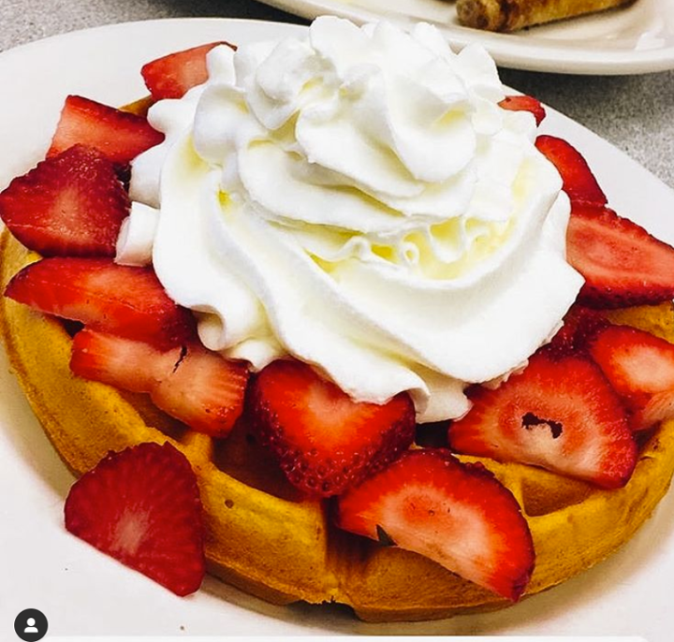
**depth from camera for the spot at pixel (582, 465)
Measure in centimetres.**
34.2 cm.

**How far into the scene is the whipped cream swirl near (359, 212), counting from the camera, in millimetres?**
331 mm.

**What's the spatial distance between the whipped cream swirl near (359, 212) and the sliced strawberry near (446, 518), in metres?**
0.069 m.

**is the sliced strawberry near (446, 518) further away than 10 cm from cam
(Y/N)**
Y.

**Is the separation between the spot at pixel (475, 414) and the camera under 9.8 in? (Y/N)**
N.

